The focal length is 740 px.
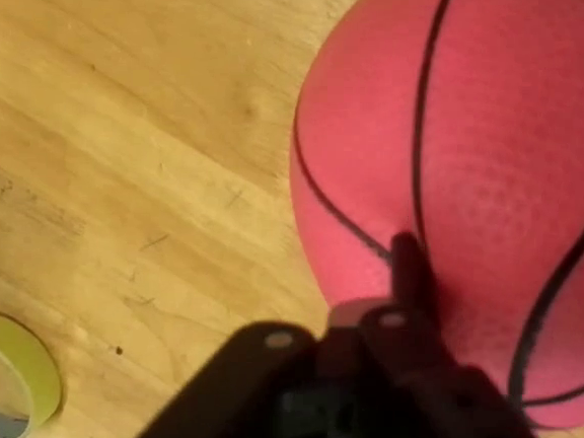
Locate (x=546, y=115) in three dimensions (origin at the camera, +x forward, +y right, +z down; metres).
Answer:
(0.137, 0.049, -0.020)

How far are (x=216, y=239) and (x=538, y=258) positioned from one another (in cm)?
26.1

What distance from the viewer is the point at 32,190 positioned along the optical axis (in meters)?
0.438

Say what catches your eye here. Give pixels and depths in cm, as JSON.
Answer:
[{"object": "red basketball", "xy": [524, 135], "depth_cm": 13.8}]

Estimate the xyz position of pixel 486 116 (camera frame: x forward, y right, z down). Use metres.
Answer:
(0.141, 0.038, -0.020)

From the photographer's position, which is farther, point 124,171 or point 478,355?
point 124,171

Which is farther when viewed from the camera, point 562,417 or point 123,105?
point 123,105

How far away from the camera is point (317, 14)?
0.307 metres

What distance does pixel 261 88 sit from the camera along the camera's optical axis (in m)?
0.335

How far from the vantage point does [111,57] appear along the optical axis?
0.372 m

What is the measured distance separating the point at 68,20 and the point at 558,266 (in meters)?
0.305

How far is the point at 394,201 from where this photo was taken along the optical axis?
0.152 metres

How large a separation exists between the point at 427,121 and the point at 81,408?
408 mm

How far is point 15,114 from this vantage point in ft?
1.378

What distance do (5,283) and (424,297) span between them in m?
0.397

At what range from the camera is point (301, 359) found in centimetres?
11.6

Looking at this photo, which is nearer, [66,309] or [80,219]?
[80,219]

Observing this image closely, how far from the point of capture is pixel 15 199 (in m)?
0.449
